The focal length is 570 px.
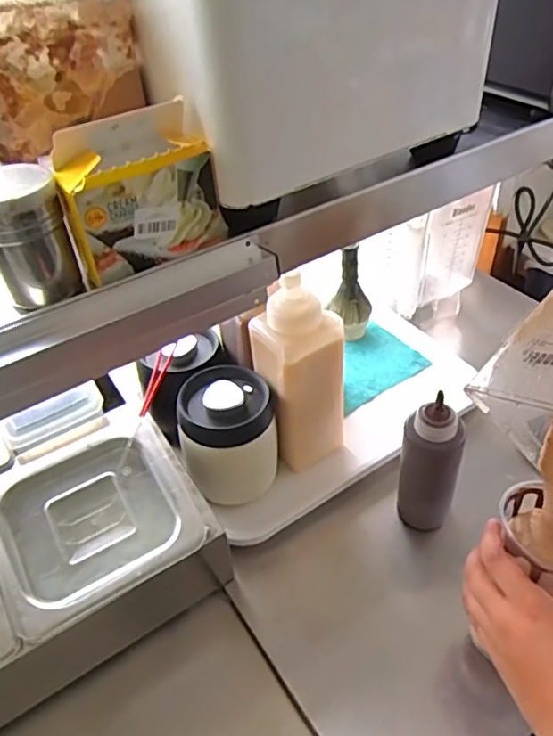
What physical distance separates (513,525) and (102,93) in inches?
17.81

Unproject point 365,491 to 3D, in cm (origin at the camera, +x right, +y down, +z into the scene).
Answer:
(10.4, 14.5, 67.3)

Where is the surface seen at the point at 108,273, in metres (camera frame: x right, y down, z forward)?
(-0.108, -0.061, 0.370)

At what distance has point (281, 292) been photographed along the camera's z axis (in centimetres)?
56.8

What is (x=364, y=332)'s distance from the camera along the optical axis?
84.3 cm

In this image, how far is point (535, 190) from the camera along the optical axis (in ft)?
3.13

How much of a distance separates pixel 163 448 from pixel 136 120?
32.7 cm

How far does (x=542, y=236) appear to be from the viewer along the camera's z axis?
104.7 centimetres

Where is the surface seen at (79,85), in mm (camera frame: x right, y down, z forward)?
(-128, -184, 374)

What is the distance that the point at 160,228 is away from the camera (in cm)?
37.4

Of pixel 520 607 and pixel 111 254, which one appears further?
pixel 520 607

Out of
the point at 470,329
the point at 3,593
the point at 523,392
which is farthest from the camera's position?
the point at 470,329

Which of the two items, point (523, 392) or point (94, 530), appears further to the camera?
point (94, 530)

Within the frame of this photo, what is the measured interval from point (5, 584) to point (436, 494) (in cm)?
40.0

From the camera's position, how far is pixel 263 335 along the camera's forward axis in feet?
1.94

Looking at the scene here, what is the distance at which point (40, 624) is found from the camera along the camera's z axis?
1.576ft

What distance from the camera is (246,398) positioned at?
24.14 inches

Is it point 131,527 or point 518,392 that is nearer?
point 518,392

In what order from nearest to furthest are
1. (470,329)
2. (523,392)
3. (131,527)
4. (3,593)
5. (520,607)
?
(523,392)
(520,607)
(3,593)
(131,527)
(470,329)

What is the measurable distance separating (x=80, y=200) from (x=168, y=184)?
55 millimetres

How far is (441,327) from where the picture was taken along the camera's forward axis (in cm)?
88.7

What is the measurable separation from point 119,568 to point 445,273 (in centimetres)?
59.9

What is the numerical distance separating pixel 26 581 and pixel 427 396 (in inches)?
20.08
